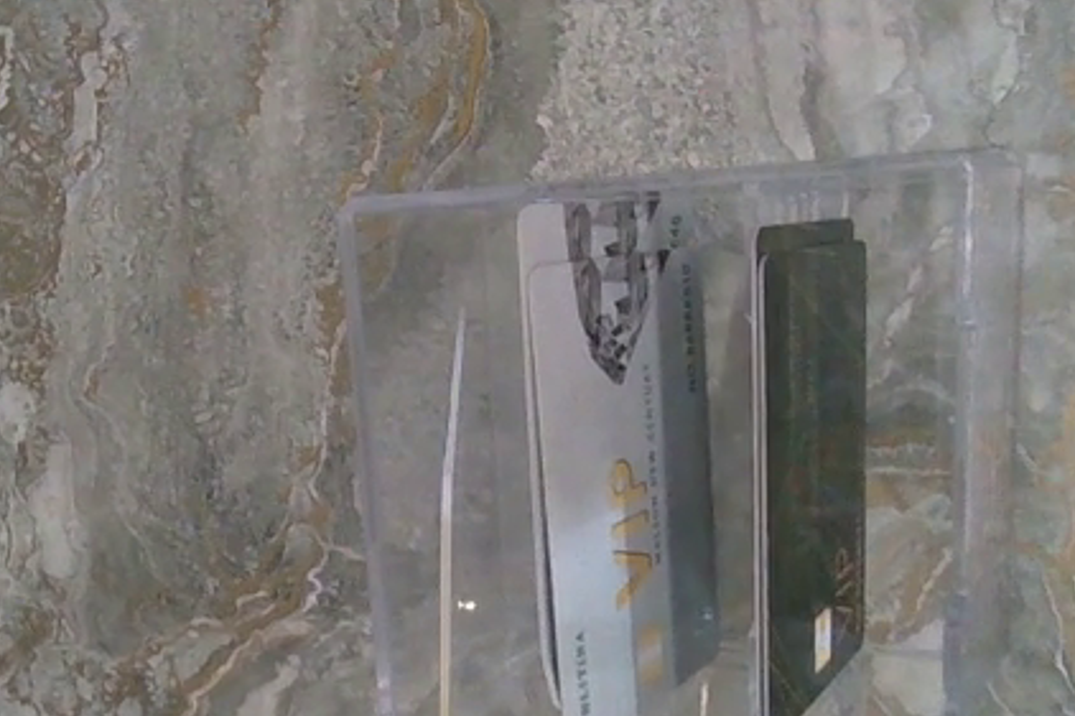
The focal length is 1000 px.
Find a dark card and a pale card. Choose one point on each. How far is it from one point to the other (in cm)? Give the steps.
Dark card: pixel (813, 470), depth: about 18.2 cm
Pale card: pixel (617, 493), depth: about 17.9 cm
Offset across the image: about 3.7 cm
Depth offset = 18.2 - 17.9 = 0.3 cm
Distance = sqrt(offset across the image^2 + depth offset^2) = sqrt(3.7^2 + 0.3^2) = 3.7 cm
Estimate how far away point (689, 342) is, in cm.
19.4
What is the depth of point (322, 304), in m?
0.24
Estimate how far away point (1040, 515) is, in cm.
20.3
